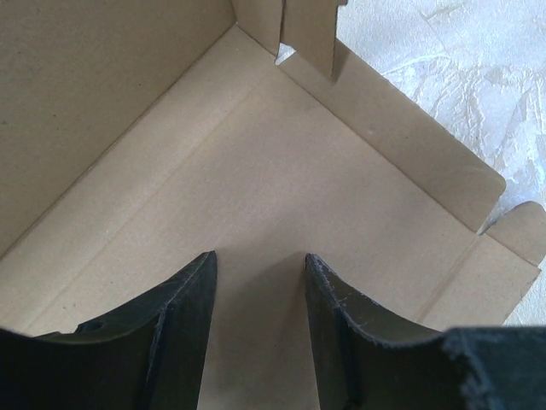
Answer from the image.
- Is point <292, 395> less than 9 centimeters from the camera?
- No.
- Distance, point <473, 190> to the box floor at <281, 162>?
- Approximately 9.3 centimeters.
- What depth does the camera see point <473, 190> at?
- Approximately 15.9 centimeters.
